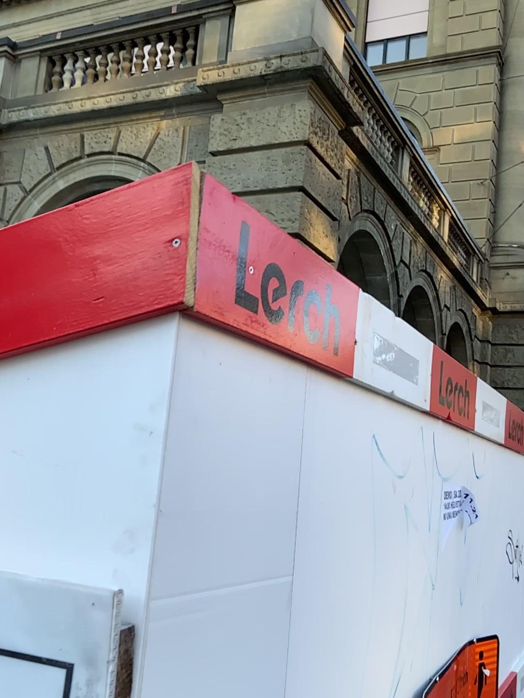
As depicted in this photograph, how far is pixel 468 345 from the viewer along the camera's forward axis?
75.4 inches

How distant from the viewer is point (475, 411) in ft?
7.14

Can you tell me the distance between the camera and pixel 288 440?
1.06m

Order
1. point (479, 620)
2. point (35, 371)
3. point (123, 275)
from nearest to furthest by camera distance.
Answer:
point (123, 275)
point (35, 371)
point (479, 620)

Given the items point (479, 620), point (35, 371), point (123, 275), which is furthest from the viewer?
point (479, 620)

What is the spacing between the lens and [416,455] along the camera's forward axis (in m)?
1.66

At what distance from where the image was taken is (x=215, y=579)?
88 centimetres

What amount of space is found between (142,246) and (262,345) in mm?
235

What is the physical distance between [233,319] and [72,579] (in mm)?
323

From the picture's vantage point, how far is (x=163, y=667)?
78cm

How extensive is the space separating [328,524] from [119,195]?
615 millimetres

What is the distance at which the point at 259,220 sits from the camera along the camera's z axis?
922 mm

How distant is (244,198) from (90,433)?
0.88m

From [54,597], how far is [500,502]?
2054 millimetres

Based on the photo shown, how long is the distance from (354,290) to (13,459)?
0.63 meters

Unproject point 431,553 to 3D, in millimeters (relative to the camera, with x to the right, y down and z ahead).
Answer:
(381, 461, 1768)

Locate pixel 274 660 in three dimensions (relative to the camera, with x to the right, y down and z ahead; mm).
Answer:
(15, 405, 1019)

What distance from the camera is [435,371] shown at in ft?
5.77

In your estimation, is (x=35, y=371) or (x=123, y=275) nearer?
(x=123, y=275)

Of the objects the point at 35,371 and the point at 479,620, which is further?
the point at 479,620

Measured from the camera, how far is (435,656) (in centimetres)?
182

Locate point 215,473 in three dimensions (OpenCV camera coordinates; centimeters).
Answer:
(-5, 14, 88)
